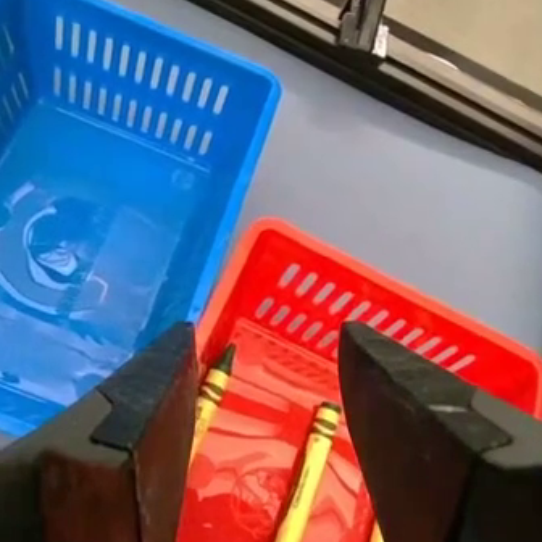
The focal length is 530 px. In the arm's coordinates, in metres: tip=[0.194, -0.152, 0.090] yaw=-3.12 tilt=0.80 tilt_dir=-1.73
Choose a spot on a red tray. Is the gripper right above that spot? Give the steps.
Red tray: pixel (415, 321)
Going straight down, the gripper lands at: (200, 416)
Gap right in the image ≈ 0.069 m
Gap up in the image ≈ 0.029 m
Image right, in the arm's axes = (cos(yaw), sin(yaw)) = (cos(-3.12), sin(-3.12)) = (-1.000, -0.022)
Image up, in the arm's axes = (-sin(yaw), cos(yaw)) = (0.022, -1.000)
Move = gap right × image right + gap up × image up = 0.069 × (-1.000, -0.022) + 0.029 × (0.022, -1.000) = (-0.068, -0.031) m
Goal = tip + move = (0.194, -0.152) + (-0.068, -0.031) = (0.126, -0.183) m
Distance to move = √((-0.068)² + (-0.031)²) = 0.075 m
Lined up (within 0.02 m)? 0.075 ≥ 0.02, so no
